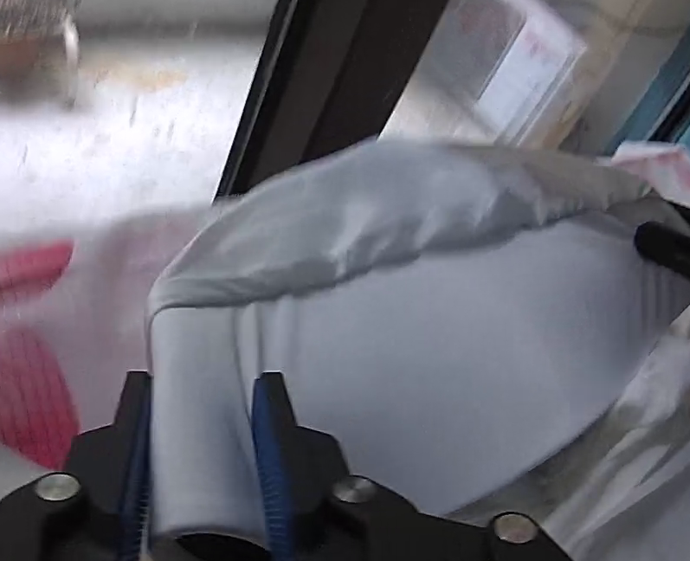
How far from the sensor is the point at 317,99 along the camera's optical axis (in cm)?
29.8

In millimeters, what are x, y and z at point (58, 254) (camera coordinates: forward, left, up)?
(160, 95, 8)

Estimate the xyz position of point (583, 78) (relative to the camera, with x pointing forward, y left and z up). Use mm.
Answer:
(1627, -859, 655)

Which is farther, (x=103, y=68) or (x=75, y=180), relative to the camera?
(x=103, y=68)

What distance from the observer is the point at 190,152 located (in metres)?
1.27

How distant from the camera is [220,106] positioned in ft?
4.69

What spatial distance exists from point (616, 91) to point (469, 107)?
63.0cm

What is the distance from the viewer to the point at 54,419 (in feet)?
0.43

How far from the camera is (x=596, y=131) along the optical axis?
5.400ft

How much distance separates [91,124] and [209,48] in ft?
1.75

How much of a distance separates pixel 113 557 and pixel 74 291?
111mm

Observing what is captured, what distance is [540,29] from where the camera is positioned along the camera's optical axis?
5.397 ft

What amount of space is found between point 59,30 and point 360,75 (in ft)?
4.05

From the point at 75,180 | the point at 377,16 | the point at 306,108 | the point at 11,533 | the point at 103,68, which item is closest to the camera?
the point at 11,533

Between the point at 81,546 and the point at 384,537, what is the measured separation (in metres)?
0.04

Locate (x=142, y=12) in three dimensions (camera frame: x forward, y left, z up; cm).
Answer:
(134.2, 55.8, 78.9)

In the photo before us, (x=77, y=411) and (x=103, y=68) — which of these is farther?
(x=103, y=68)

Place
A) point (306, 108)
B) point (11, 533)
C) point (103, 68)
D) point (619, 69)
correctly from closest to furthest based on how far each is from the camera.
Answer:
point (11, 533) → point (306, 108) → point (103, 68) → point (619, 69)

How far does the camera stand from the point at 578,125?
170.6 cm

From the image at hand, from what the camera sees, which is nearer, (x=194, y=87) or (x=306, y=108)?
(x=306, y=108)

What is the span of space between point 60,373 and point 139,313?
0.03 meters

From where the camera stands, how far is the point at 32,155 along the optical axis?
1.05 meters

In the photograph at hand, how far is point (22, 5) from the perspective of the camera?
105.7 centimetres
